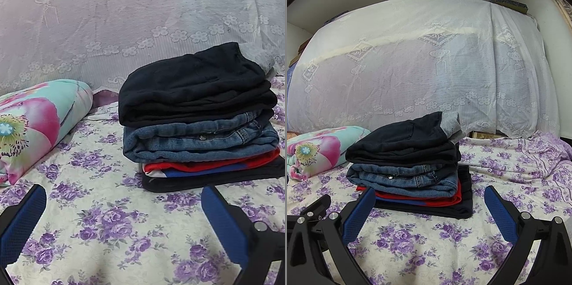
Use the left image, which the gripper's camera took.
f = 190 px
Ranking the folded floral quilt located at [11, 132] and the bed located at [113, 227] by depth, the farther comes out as the folded floral quilt.
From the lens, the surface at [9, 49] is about 50.5 centimeters away.
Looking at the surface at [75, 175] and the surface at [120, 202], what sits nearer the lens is the surface at [120, 202].
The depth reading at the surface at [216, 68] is 26.2 centimeters.
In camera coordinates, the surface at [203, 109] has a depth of 22.3 centimeters.
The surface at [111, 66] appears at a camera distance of 56.5 centimeters.
